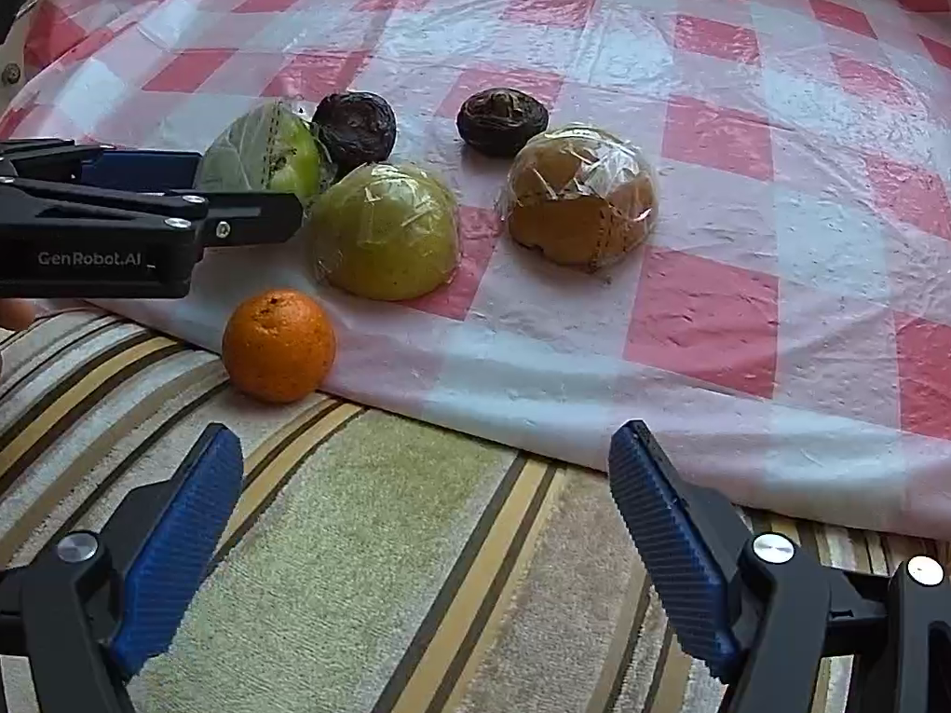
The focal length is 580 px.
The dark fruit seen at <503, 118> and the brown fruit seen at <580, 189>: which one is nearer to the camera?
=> the brown fruit
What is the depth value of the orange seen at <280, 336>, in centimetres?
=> 17.3 cm
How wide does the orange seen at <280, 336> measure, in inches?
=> 1.4 in
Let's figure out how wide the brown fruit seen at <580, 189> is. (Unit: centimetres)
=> 5.8 cm
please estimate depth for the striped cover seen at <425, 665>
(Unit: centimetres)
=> 10.9 cm
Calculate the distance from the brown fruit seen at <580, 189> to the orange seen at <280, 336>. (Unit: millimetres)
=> 113 mm
